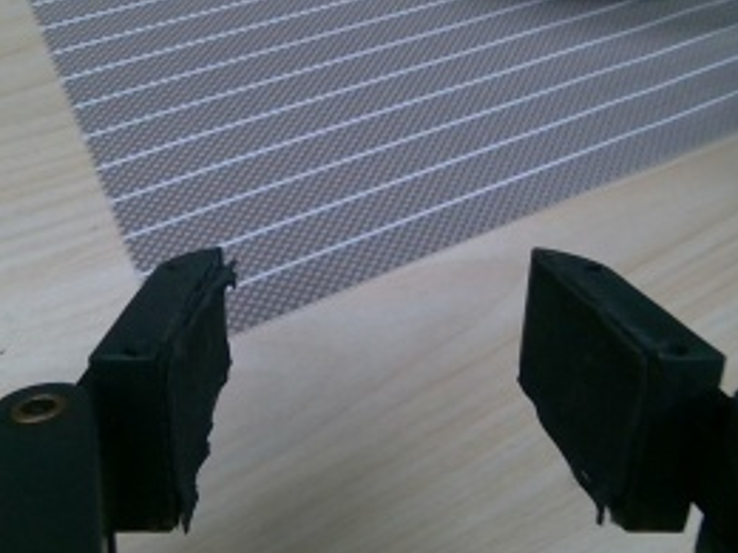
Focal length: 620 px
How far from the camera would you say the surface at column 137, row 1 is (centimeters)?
roughly 20.4 cm
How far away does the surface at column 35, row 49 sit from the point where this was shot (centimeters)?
roughly 18.9 cm
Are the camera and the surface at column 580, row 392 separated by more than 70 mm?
yes
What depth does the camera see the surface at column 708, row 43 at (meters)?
roughly 0.223 m
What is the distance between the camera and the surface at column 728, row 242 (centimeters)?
roughly 18.2 cm
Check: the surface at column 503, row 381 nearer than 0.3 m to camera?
yes
